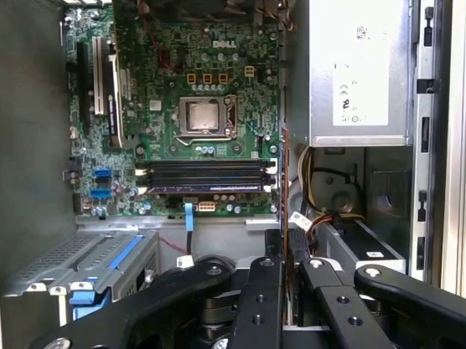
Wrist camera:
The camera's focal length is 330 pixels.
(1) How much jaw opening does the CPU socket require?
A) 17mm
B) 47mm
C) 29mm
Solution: B
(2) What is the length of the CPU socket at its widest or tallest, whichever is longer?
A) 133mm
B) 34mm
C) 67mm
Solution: C
